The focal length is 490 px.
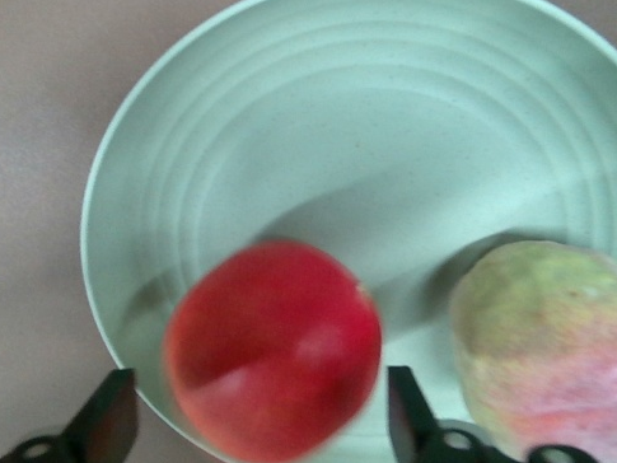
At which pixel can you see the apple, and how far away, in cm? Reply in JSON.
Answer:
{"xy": [272, 349], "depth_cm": 16.1}

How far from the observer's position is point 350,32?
17.1cm

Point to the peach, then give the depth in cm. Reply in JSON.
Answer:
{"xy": [559, 349], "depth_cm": 15.5}

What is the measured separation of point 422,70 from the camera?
0.583 ft

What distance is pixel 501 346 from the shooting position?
0.536ft

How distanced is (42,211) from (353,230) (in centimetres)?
13.8

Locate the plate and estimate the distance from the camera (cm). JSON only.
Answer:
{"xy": [393, 115], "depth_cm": 18.6}

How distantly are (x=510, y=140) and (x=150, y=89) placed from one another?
13.6 centimetres

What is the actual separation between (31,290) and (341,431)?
0.16 meters

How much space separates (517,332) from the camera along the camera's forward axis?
0.16 m

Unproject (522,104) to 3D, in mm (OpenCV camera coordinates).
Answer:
(78, -46, 179)

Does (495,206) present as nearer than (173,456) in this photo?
Yes

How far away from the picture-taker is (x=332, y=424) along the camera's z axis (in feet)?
0.56

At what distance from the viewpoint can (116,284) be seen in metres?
0.21

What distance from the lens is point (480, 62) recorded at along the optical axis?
0.17 metres

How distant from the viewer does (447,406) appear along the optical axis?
240 millimetres

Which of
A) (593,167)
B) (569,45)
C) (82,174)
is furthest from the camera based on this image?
(82,174)

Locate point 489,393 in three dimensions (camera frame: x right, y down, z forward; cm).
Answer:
(5.9, 5.3, 16.5)

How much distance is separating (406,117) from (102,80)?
0.393 ft

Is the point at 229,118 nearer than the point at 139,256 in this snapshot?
Yes
